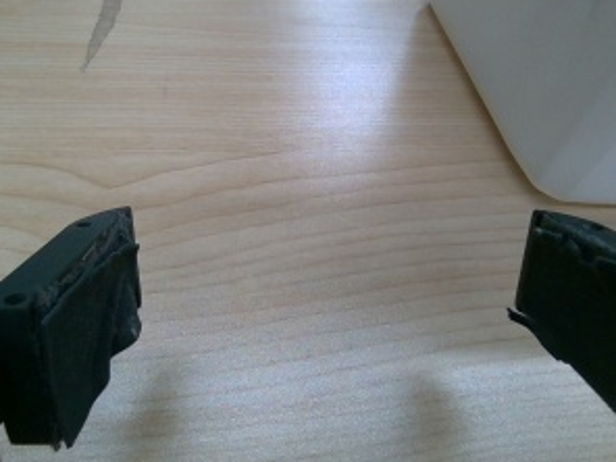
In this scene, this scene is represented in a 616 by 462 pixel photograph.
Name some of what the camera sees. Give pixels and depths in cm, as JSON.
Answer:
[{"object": "white bin", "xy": [592, 78], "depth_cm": 12.8}]

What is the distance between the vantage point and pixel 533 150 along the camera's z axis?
0.16 meters

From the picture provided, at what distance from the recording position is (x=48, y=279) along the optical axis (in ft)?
0.20

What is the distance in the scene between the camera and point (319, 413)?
4.25 inches

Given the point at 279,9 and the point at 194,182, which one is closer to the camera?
the point at 194,182

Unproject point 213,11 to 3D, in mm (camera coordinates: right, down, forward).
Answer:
(-47, -109, 219)

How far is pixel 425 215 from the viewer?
0.15 metres

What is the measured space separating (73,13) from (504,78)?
193mm

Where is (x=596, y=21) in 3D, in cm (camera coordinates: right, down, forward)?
(7.7, -5.6, 12.4)

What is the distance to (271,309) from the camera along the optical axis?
0.405 feet

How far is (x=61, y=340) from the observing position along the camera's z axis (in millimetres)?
62

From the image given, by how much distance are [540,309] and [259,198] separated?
87 millimetres

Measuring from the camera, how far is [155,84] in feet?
0.59

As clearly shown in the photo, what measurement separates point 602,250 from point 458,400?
0.06m

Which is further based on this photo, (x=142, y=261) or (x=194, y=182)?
(x=194, y=182)

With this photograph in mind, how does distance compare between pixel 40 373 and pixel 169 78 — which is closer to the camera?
pixel 40 373

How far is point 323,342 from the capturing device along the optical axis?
11.9 centimetres

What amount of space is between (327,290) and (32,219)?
0.09 meters
